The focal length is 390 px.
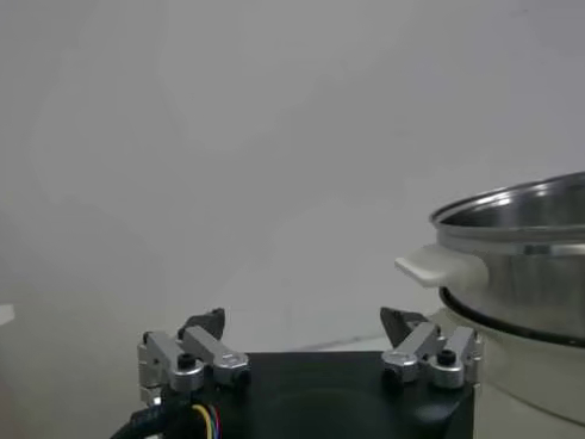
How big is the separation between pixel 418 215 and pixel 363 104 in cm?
19.9

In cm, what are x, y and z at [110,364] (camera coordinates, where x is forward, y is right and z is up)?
(66.5, -31.6, -25.0)

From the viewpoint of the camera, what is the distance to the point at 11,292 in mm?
639

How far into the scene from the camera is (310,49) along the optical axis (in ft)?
1.99

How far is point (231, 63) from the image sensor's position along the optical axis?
604 mm

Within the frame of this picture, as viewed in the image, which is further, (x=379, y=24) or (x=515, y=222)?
(x=379, y=24)

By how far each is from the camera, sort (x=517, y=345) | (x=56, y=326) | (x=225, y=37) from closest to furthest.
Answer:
(x=517, y=345) → (x=225, y=37) → (x=56, y=326)

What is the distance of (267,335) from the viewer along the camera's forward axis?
2.181ft

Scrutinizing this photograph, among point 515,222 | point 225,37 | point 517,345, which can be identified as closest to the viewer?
point 517,345

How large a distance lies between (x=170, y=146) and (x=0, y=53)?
0.29 metres

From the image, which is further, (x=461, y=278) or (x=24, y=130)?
(x=24, y=130)

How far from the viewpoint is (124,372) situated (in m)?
0.67

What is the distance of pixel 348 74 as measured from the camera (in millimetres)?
612

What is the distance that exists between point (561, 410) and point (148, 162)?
0.59 m

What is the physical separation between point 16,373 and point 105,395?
158 mm

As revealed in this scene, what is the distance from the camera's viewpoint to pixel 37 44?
23.20 inches

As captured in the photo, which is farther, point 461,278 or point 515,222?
point 515,222

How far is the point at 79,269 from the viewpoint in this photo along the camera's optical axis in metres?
0.64

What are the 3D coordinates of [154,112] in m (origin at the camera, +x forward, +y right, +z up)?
(0.610, -0.217, 0.167)

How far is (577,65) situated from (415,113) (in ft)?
0.86

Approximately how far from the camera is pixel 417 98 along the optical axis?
0.62 metres

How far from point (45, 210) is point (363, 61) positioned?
562 mm

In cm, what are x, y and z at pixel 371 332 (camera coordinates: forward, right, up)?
(66.7, 13.3, -19.1)
